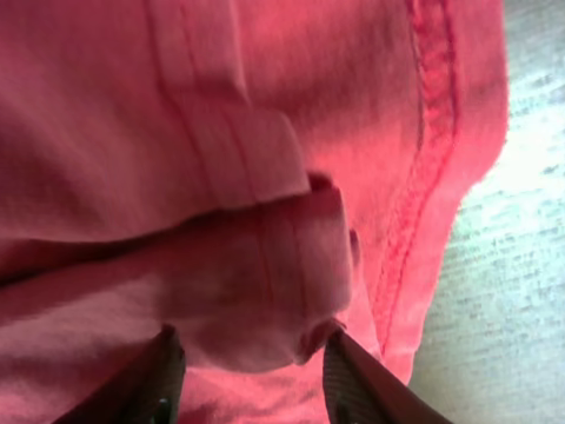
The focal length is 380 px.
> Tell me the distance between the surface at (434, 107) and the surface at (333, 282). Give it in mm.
39 mm or so.
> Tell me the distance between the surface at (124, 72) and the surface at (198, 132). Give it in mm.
16 mm or so.
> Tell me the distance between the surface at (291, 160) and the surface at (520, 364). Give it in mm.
100 mm or so.
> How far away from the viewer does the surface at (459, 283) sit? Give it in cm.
About 10.0 cm from the camera.
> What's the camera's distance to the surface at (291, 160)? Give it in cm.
Roughly 7.2 cm.
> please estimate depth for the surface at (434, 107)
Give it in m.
0.071 m.
